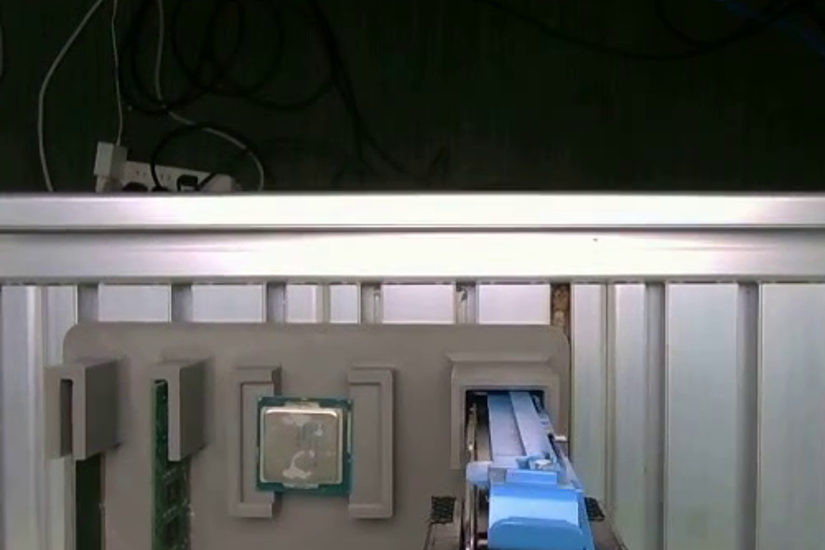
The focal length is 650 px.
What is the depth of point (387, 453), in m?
0.256
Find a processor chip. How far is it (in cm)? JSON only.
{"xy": [302, 448], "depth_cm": 25.4}
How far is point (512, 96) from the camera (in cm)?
110.9
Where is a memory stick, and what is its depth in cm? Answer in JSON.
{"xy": [168, 527], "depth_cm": 24.8}
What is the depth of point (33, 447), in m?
0.273
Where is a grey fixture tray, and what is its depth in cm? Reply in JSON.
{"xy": [315, 348], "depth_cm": 26.4}
